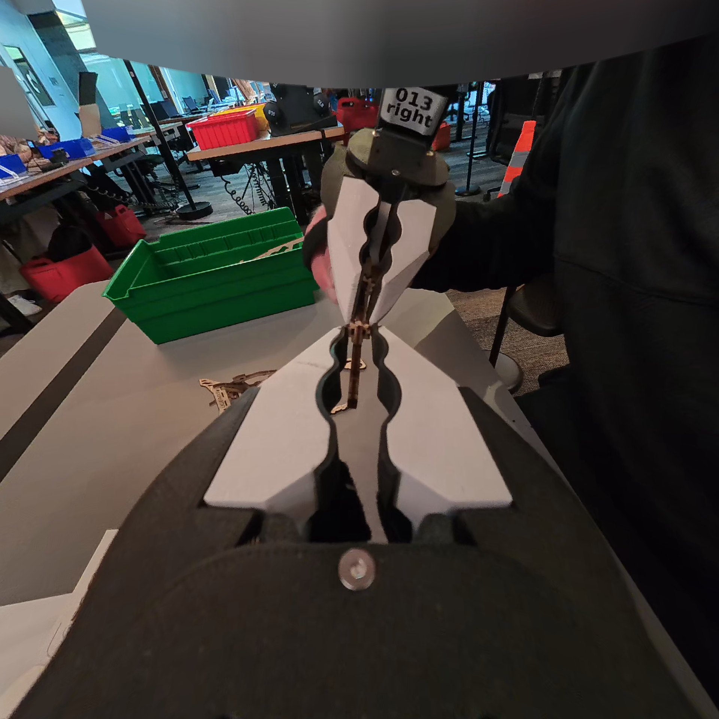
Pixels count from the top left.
When you look at this picture and think about how far things are from the camera, which would you say is nearer, the spot at pixel (111,231) or the spot at pixel (266,499)? Answer in a sentence.

The spot at pixel (266,499) is closest.

Checking: how far is the spot at pixel (582,180) from my camera right now? Answer in a sentence.

The depth is 240 millimeters.

Let me know the depth of the spot at pixel (464,551). Answer in a sentence.

That's 51 millimeters.

checking depth order, the spot at pixel (498,145) or the spot at pixel (271,367) nearer the camera? Tell me briefly.

Should be the spot at pixel (271,367).

Tell me the distance from the viewpoint to the spot at pixel (346,129). Answer in a sentence.

I'd say 2083 millimeters.

Quick check: how far is the spot at pixel (266,499) from the spot at pixel (346,129)? Answer in a sentence.

It comes to 2589 millimeters.

